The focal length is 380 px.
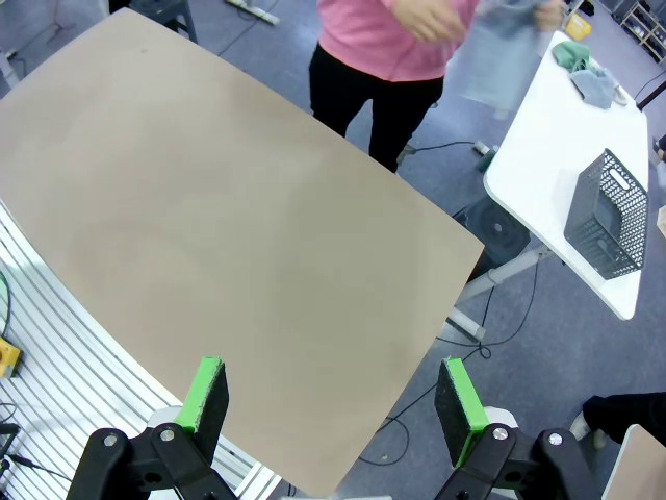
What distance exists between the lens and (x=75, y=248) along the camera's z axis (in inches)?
23.13

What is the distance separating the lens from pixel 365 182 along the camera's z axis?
755 millimetres

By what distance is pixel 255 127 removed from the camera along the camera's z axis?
0.747 m

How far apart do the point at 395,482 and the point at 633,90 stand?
14.294 feet

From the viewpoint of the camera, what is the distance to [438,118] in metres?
2.068

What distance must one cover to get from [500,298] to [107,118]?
178.1 centimetres

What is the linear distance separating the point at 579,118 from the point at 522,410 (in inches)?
52.94

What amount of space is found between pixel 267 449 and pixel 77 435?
43.2 centimetres

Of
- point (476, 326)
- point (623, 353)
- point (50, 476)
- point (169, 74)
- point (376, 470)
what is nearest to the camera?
point (50, 476)

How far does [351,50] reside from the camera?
825mm

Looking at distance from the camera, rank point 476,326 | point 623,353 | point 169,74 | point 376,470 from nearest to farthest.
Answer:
point 169,74 < point 376,470 < point 476,326 < point 623,353

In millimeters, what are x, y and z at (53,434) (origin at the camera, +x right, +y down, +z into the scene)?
(-597, 375, 574)

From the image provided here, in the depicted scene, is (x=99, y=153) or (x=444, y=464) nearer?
(x=99, y=153)

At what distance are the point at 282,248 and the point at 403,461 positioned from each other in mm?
1231

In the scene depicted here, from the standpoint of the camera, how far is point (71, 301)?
676mm

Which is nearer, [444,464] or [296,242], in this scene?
[296,242]

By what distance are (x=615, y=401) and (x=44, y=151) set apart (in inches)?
89.18

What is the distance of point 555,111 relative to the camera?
102.0cm

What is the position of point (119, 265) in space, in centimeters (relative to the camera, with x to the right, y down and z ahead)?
(-38.4, 1.2, 59.8)

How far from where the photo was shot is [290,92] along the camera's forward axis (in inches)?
75.38

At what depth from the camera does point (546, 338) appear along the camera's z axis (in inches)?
68.21

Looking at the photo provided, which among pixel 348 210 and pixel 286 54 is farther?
pixel 286 54

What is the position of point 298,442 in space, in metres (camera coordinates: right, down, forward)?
(-0.060, 0.301, 0.566)
